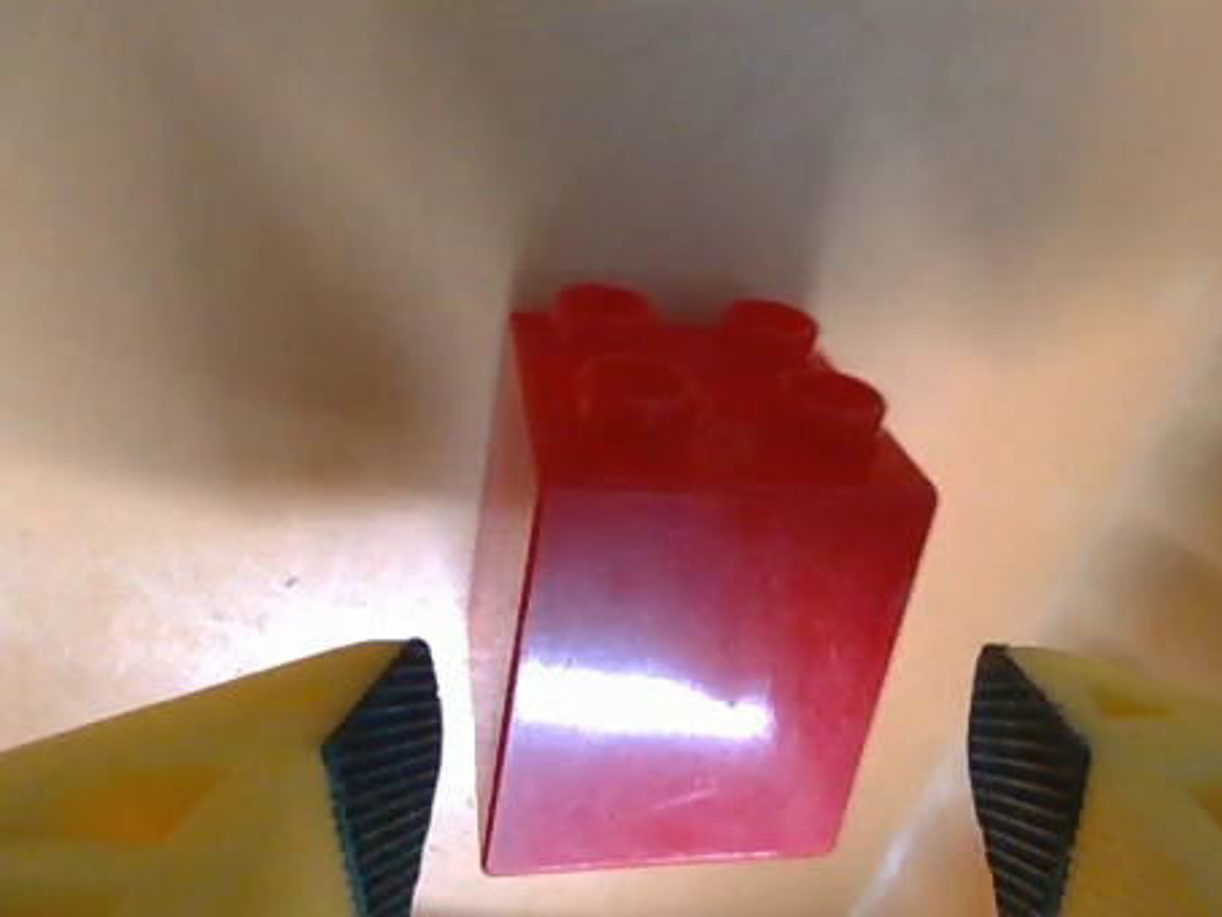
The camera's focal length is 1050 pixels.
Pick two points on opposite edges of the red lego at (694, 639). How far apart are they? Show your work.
Actual size ≈ 5.0 cm
Edges: (674, 862), (725, 312)
Size in pixels = √((725 − 674)² + (862 − 312)²) = 552 px
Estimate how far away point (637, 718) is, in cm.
8.3
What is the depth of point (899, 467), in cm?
8.3
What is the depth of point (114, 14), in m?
0.086
